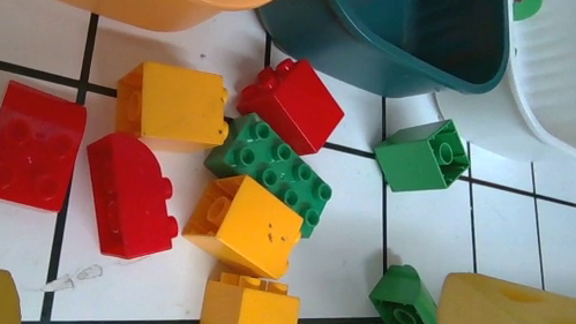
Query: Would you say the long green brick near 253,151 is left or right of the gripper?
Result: right
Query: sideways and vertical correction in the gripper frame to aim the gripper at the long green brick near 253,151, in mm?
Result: right by 13 / down by 34
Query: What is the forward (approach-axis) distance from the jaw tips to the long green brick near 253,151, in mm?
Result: 120
